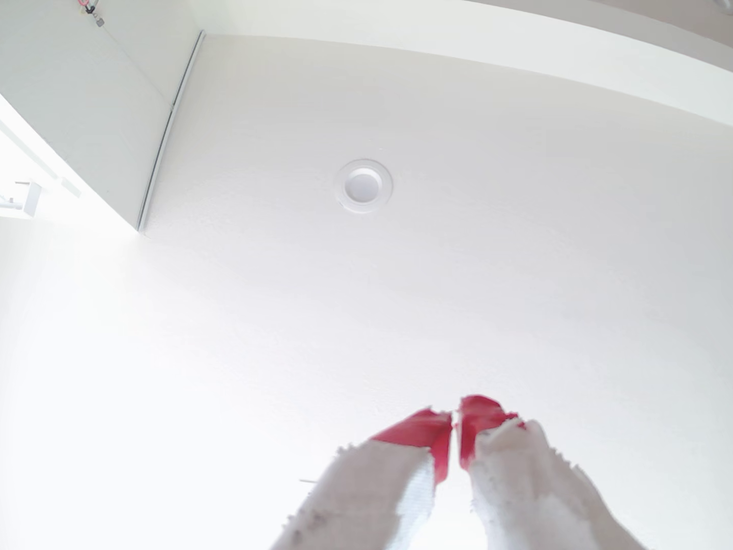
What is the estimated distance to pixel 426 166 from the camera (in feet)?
7.44

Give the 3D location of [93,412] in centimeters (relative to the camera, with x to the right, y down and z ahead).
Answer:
(-104.5, 51.4, 211.4)

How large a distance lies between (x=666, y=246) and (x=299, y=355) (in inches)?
55.68

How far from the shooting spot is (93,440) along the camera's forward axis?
2.09 m

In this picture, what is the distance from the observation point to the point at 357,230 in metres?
2.22

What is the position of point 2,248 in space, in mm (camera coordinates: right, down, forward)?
(-1621, -128, 2302)

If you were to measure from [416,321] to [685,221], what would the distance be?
1133mm

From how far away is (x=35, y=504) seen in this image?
2034 millimetres

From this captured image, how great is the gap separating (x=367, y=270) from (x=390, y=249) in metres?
0.11

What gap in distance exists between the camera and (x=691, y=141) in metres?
2.26

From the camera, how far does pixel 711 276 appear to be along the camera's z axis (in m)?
2.12

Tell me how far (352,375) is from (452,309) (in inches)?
15.95

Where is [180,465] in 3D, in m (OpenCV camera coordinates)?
(-0.668, 0.671, 2.055)

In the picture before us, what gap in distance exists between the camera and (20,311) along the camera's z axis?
7.313ft

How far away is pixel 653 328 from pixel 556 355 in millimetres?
397

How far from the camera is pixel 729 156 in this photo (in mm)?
2239

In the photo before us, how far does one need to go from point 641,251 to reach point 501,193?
576 millimetres

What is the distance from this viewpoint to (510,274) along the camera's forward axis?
7.081 feet
